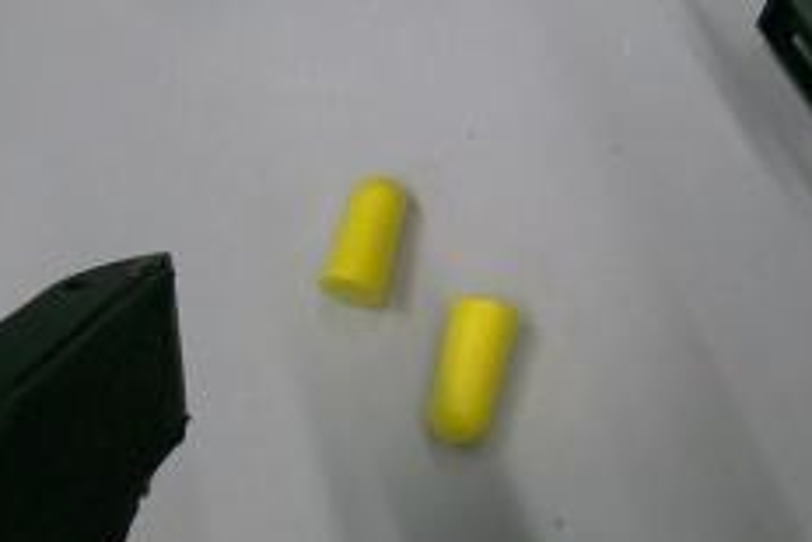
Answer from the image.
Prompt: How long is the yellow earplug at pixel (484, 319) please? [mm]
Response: 25

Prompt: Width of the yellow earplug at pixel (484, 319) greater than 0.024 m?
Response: no

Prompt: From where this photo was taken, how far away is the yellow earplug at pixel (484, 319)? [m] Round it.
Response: 0.13

